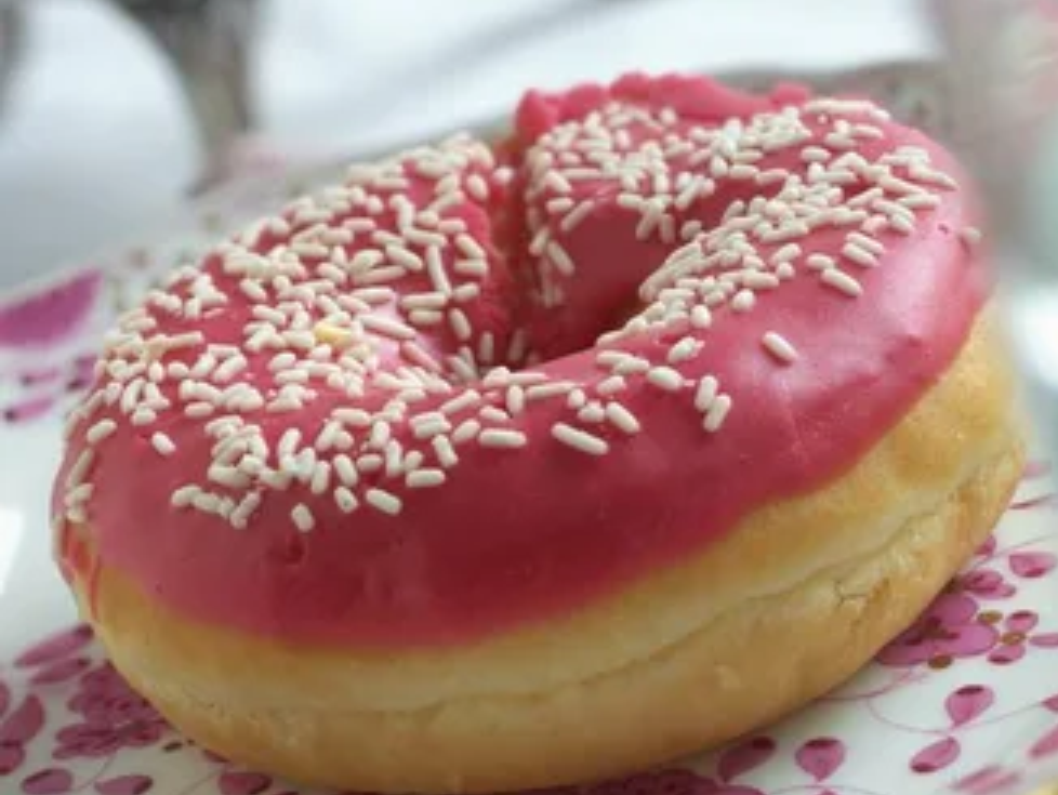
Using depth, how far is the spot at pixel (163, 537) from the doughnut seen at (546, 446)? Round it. roughly 4 centimetres
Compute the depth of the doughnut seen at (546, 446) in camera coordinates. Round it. It's 33 centimetres away.
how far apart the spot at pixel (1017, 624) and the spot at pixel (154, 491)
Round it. It comes to 8 centimetres.
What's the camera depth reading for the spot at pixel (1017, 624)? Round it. It's 34 centimetres away.
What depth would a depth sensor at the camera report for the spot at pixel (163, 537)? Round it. The spot at pixel (163, 537) sits about 34 centimetres away.
